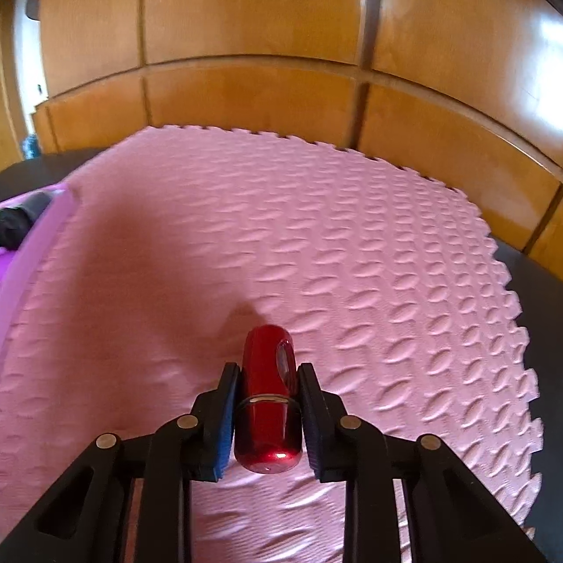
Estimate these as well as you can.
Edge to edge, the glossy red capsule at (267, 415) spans 0.022 metres.
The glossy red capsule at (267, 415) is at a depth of 0.093 metres.
